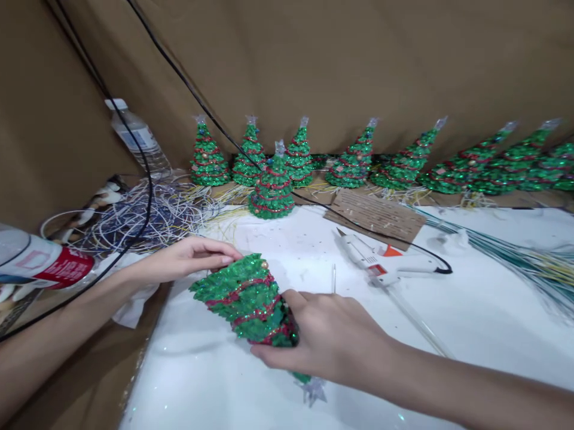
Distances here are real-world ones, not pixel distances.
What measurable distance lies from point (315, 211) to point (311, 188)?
3.85 inches

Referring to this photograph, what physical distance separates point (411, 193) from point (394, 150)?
5.94 inches

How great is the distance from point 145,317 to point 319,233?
31.4cm

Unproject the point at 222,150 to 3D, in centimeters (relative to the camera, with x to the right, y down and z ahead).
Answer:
(-17.0, -22.8, 47.7)

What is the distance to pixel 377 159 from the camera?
576 millimetres

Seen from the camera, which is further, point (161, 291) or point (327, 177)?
point (327, 177)

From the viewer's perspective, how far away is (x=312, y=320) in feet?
0.566

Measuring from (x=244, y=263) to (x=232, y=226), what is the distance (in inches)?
6.94

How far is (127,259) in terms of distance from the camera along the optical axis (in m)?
0.253

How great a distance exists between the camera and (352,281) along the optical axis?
0.303 meters

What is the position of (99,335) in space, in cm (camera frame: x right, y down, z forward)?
(-22.5, 19.3, 20.3)

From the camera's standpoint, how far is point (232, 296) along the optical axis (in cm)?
18.8

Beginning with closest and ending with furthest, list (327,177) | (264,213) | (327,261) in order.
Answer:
(327,261), (264,213), (327,177)

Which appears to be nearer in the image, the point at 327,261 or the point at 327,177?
the point at 327,261

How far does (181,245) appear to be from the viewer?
211 mm

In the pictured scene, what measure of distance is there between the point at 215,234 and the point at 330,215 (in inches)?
9.45

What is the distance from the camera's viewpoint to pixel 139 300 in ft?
0.719

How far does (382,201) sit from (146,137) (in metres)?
0.544

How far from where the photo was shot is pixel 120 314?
0.721 ft

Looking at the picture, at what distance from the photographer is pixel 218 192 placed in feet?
1.425

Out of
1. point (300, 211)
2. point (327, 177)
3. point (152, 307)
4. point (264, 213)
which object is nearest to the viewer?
point (152, 307)

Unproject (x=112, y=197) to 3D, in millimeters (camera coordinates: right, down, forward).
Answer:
(-376, -50, 364)

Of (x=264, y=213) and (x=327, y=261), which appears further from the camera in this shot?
(x=264, y=213)
